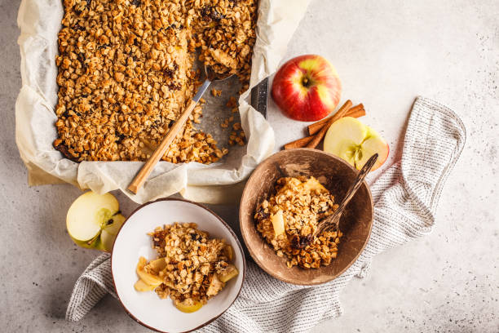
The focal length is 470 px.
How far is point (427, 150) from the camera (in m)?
0.52
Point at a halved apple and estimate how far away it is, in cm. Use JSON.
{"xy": [355, 143], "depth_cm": 50.7}
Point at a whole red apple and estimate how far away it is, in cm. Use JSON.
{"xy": [306, 88], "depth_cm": 50.0}
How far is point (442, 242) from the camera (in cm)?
54.2
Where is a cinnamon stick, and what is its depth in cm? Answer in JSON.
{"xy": [324, 122], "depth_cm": 52.6}
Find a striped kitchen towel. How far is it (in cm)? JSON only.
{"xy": [389, 231], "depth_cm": 51.5}
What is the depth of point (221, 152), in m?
0.51
